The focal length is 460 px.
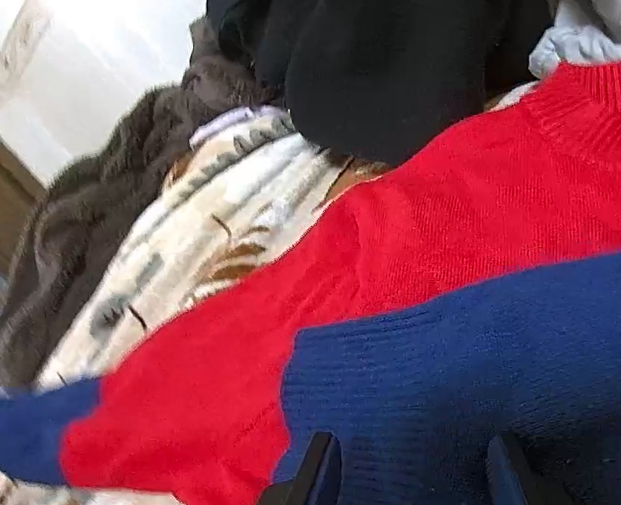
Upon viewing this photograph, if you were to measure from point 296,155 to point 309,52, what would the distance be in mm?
131

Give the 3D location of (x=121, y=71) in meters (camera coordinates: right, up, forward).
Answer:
(-0.432, 0.405, 0.898)

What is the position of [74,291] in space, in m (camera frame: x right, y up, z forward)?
(-0.290, -0.035, 0.505)

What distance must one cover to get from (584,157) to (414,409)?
11.9 centimetres

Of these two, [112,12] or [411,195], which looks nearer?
[411,195]

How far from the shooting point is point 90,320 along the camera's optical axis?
1.445 feet

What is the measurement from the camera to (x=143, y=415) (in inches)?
8.24

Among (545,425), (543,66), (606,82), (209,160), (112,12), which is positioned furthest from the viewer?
(112,12)

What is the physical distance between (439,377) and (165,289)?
0.285 meters

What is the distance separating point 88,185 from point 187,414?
1.473 ft

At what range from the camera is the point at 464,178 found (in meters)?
0.180

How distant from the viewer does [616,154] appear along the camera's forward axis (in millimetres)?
145

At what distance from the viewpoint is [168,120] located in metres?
0.530

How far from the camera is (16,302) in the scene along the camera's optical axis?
1.765 feet

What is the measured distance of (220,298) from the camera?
25.7cm

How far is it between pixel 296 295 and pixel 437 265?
0.074 metres

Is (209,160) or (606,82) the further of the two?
(209,160)

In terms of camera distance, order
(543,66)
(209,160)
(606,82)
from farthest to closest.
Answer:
(209,160), (543,66), (606,82)

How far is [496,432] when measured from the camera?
9.9 centimetres

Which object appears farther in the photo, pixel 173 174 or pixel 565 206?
pixel 173 174

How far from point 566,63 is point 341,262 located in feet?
0.476

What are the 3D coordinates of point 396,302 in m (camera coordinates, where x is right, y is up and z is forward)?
(0.031, -0.018, 0.163)

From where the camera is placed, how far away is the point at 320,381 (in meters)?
0.148
